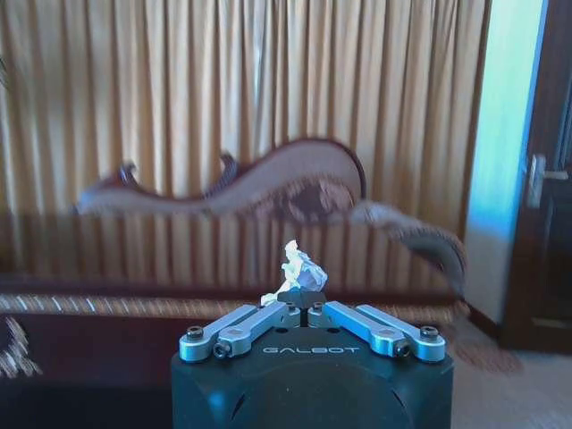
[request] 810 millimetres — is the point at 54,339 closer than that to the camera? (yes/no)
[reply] yes
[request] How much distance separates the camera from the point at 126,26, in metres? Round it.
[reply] 2.37 metres
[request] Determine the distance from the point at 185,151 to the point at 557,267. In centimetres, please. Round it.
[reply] 232 centimetres
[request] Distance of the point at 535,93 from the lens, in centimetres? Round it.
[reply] 166 centimetres
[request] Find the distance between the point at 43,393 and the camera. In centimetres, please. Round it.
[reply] 46 centimetres
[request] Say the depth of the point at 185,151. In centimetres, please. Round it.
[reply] 251 centimetres
